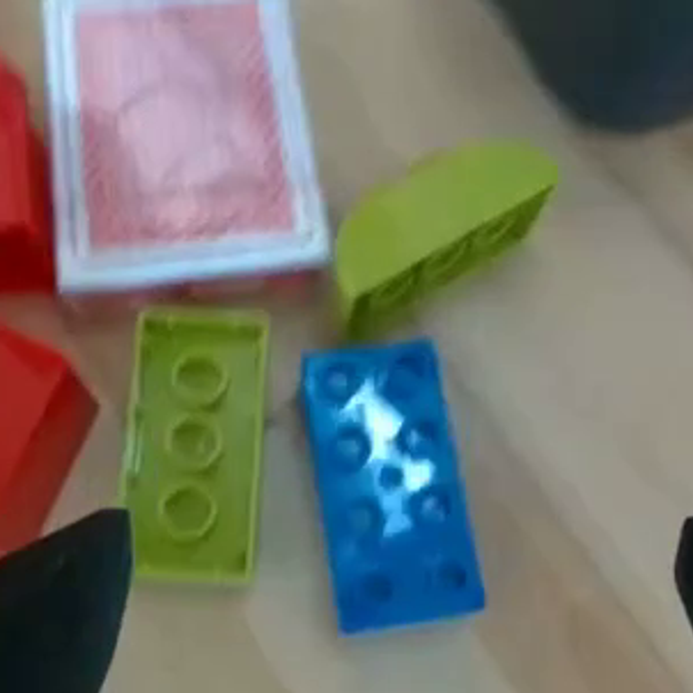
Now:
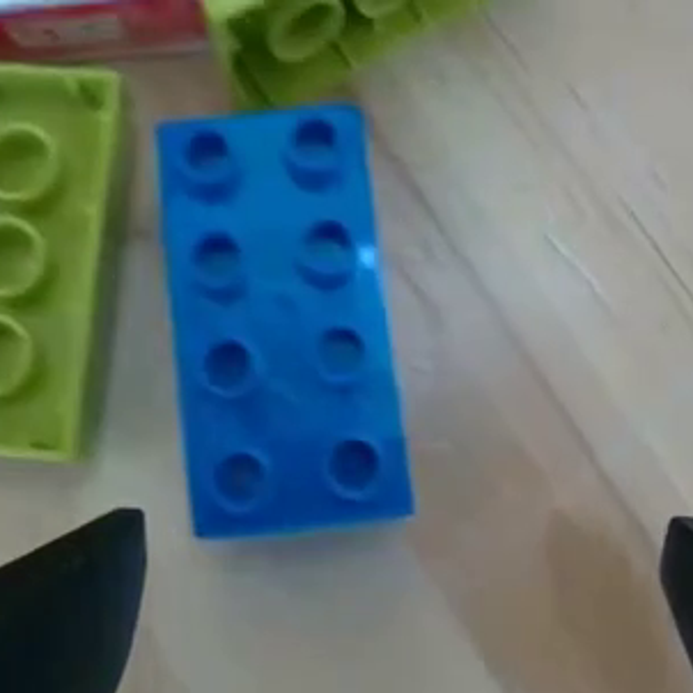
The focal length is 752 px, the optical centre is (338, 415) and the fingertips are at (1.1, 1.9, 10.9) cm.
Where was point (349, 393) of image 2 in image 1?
[441, 531]
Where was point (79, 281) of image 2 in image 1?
[247, 458]
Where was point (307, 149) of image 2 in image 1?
[403, 371]
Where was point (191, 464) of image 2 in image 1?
[337, 583]
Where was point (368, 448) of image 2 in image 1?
[459, 568]
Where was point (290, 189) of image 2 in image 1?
[395, 397]
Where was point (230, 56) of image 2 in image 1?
[349, 313]
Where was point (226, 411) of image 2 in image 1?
[362, 546]
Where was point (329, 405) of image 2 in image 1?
[430, 539]
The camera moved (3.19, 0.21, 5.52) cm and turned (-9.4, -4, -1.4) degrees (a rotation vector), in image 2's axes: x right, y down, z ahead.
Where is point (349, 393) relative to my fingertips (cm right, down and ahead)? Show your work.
In image 1: (441, 531)
Lens distortion: small
Corrected for the turn = (441, 531) rotated by (9.4, 4, 1.4) degrees = (492, 410)
Disparity in x = 492 - 349 = 143 px
Pixels from centre = 492 - 338 = 154 px
Depth = (focal length * move right - pixels from centre * move ahead) / disparity = (752 * 3.19 - 154 * 5.52) / 143 = (2398.88 - 850.08) / 143 = 1548.8 / 143 = 10.8 cm
Right of the camera = (x - centre x) * depth / focal length = (349 - 338) * 10.8 / 752 = 0.2 cm
Down from the camera = (y - centre y) * depth / focal length = (393 - 415) * 10.8 / 752 = -0.3 cm
From the fingertips = (right, down, depth) - fingertips = (0.2, -0.3, 10.8) - (1.1, 1.9, 10.9) = (-0.9, -2.2, -0.1) cm
If I closed now, would that point be between the fingertips? no
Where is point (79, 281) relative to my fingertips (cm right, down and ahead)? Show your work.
In image 1: (247, 458)
Lens distortion: small
Corrected for the turn = (247, 458) rotated by (9.4, 4, 1.4) degrees = (300, 333)
Disparity in x = 300 - 79 = 221 px
Pixels from centre = 300 - 338 = -38 px
Depth = (focal length * move right - pixels from centre * move ahead) / disparity = (752 * 3.19 - (-38) * 5.52) / 221 = (2398.88 - (-209.76)) / 221 = 2608.64 / 221 = 11.8 cm
Right of the camera = (x - centre x) * depth / focal length = (79 - 338) * 11.8 / 752 = -4.1 cm
Down from the camera = (y - centre y) * depth / focal length = (281 - 415) * 11.8 / 752 = -2.1 cm
From the fingertips = (right, down, depth) - fingertips = (-4.1, -2.1, 11.8) - (1.1, 1.9, 10.9) = (-5.2, -4.0, 0.9) cm
If I closed now, would that point be between the fingertips? no
